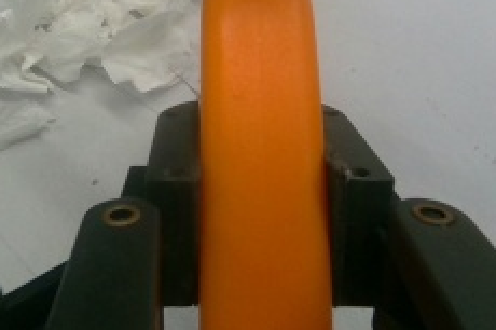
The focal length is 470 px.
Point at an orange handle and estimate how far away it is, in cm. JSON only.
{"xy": [266, 259], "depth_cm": 7.6}
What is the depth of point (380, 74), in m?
0.242
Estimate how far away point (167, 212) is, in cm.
7.6
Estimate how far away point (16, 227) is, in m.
0.206
